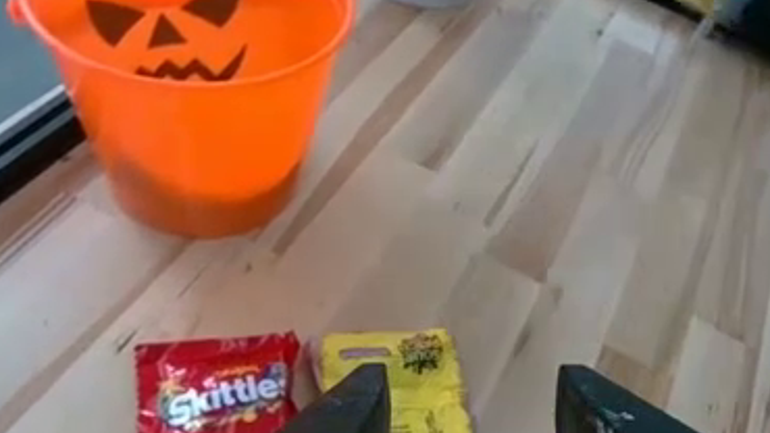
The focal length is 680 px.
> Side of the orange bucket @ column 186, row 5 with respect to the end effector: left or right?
Left, that's it.
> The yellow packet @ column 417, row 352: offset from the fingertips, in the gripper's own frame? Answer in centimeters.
The gripper should go 1.2cm left, 9.3cm down and 20.9cm forward.
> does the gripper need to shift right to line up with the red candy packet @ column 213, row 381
no
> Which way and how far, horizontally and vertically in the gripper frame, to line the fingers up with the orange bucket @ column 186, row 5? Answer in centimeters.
Move 14.3cm left and 7.4cm up.
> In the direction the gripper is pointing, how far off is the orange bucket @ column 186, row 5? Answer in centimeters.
About 31.4cm, forward only.
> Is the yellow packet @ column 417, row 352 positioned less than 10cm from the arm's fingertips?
no
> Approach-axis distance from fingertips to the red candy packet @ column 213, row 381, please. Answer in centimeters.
About 17.8cm, forward only.
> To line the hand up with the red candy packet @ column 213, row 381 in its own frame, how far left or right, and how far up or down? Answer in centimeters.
It's 10.5cm left and 9.3cm down.
